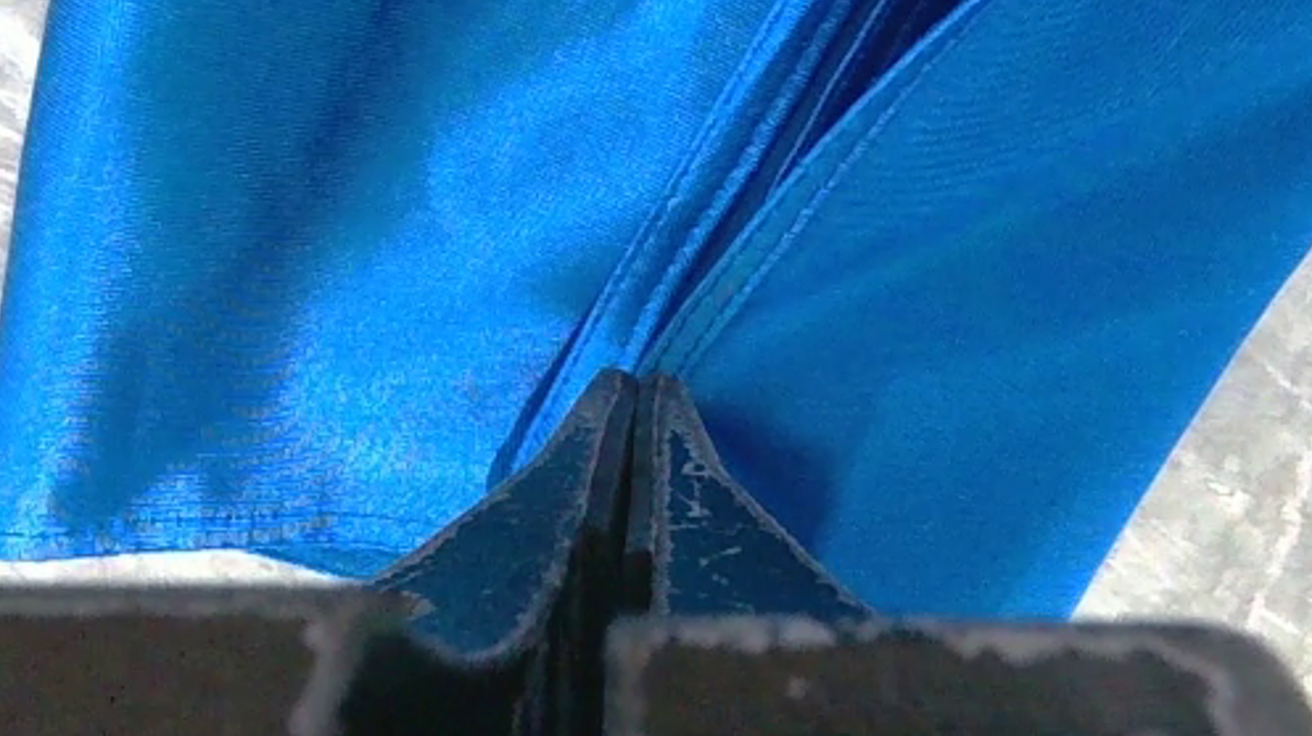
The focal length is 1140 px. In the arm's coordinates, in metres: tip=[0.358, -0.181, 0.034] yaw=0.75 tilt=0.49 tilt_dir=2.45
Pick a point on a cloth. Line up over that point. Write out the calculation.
Cloth: at (780, 9)
Where the gripper would land: (651, 354)
Offset right in the picture ≈ 0.017 m
Offset up in the picture ≈ 0.047 m
Picture right, in the arm's axes = (cos(yaw), sin(yaw)) = (cos(0.75), sin(0.75)) = (0.732, 0.682)
Picture up, in the arm's axes = (-sin(yaw), cos(yaw)) = (-0.682, 0.732)
Move = offset right * picture right + offset up * picture up = 0.017 * (0.732, 0.682) + 0.047 * (-0.682, 0.732) = (-0.020, 0.046) m
New position = tip + move = (0.358, -0.181) + (-0.020, 0.046) = (0.338, -0.135) m
Length of the move = sqrt((-0.020)^2 + 0.046^2) = 0.050 m
Lined up already (within 0.02 m)? 0.050 >= 0.02, so no
